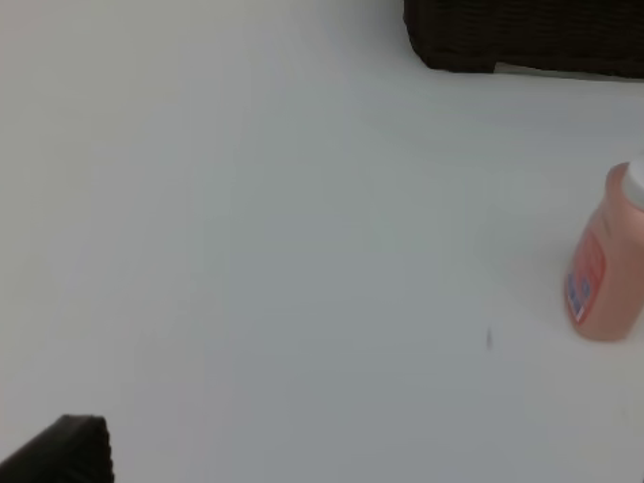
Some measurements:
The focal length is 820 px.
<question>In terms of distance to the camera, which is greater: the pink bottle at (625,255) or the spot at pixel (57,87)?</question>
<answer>I'd go with the spot at pixel (57,87).</answer>
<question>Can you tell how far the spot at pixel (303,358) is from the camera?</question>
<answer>About 40.5 centimeters.</answer>
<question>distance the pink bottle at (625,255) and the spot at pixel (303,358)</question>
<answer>~15.9 centimeters</answer>
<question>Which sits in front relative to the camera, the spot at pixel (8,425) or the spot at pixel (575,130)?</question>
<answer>That would be the spot at pixel (8,425).</answer>
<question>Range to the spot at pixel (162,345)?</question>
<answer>It's roughly 41.1 centimeters from the lens.</answer>
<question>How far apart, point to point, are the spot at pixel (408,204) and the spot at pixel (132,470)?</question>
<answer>It's about 20.3 centimeters.</answer>
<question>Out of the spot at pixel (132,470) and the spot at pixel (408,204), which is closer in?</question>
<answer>I'd say the spot at pixel (132,470).</answer>
